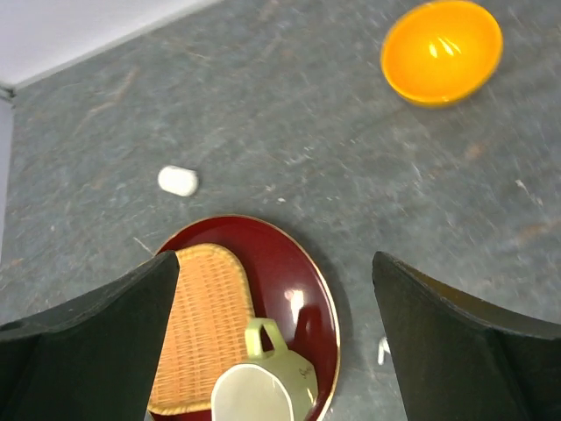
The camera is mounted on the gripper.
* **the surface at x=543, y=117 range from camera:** 353 millimeters
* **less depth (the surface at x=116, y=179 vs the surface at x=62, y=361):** The surface at x=62, y=361
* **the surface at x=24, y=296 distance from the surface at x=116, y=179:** 288 millimeters
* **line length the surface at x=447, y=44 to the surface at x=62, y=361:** 437 millimeters
